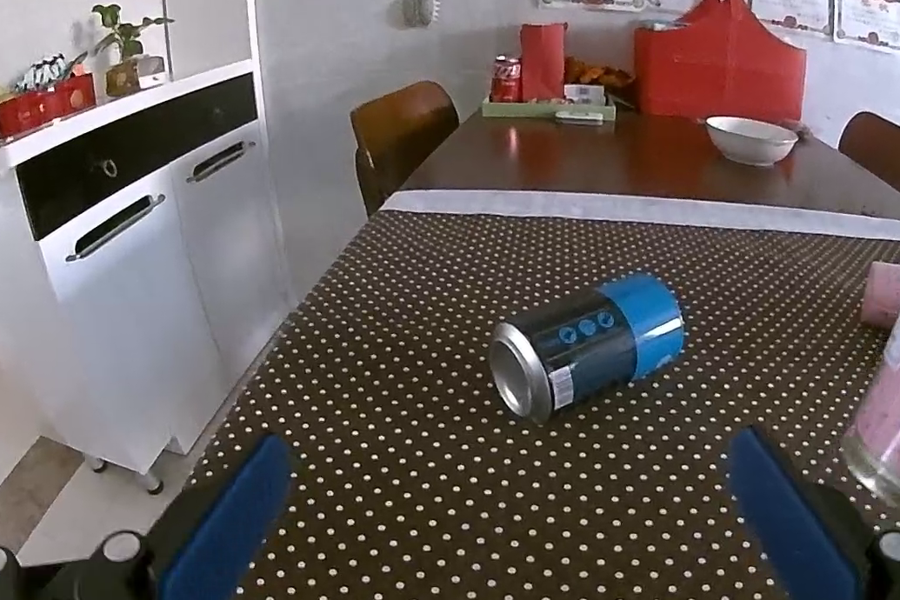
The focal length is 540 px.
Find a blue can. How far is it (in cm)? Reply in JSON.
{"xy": [615, 332], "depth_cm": 31.5}
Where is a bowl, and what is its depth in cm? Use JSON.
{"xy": [745, 140], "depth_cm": 82.1}
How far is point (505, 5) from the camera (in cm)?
129.1
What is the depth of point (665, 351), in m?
0.34
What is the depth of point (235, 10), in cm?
131.8
